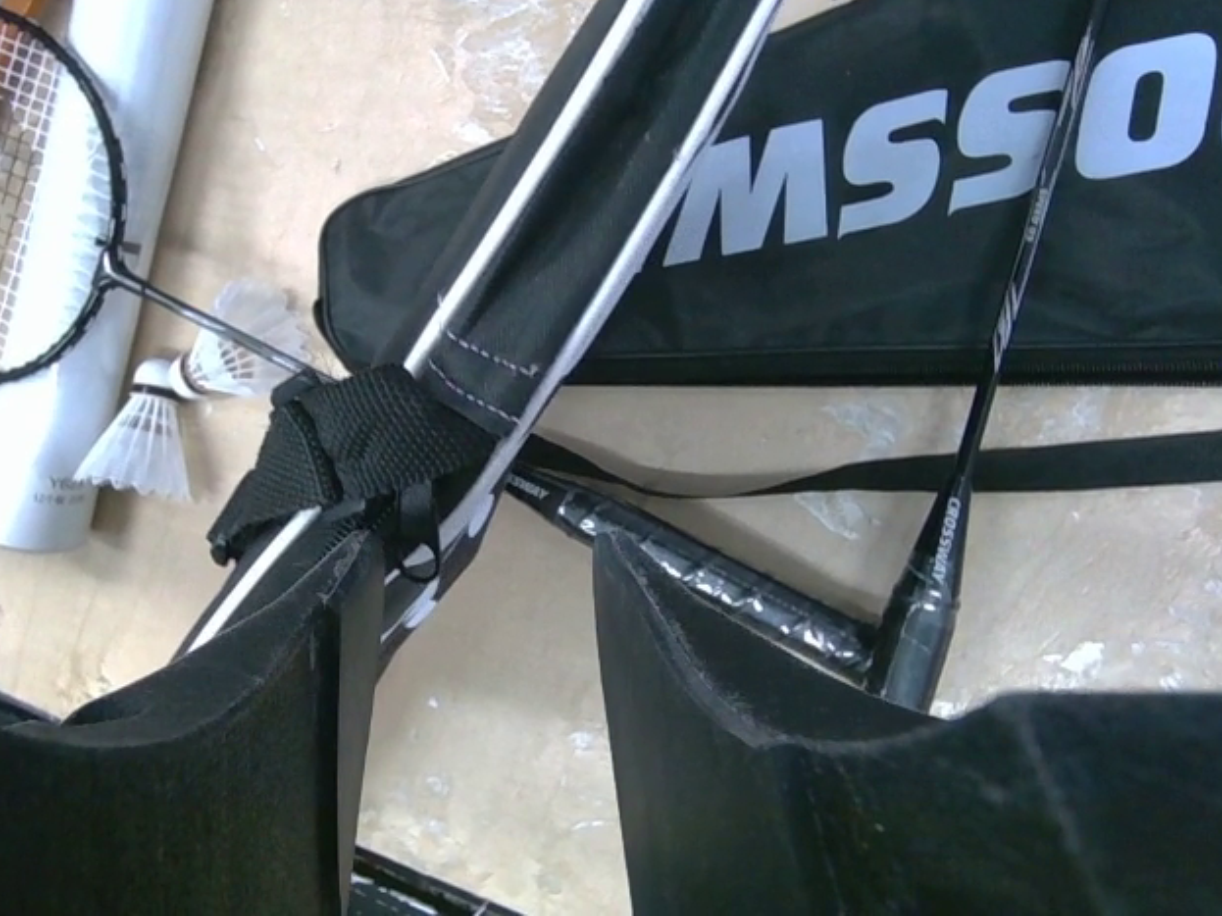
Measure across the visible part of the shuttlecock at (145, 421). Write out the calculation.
Actual span ≈ 7.7 cm
Endpoints: (132, 490), (158, 359)
Span in the image = √((158 - 132)² + (490 - 359)²) = 134 px
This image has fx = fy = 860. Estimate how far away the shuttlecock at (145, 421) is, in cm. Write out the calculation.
Depth = focal length × actual span / span in the image = 860 × 7.7 / 134 = 49.4 cm
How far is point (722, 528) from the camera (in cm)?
38.9
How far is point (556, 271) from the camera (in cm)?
16.3
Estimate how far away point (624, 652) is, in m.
0.115
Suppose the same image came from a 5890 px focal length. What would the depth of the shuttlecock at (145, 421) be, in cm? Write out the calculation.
Depth = focal length × actual span / span in the image = 5890 × 7.7 / 134 = 338.5 cm
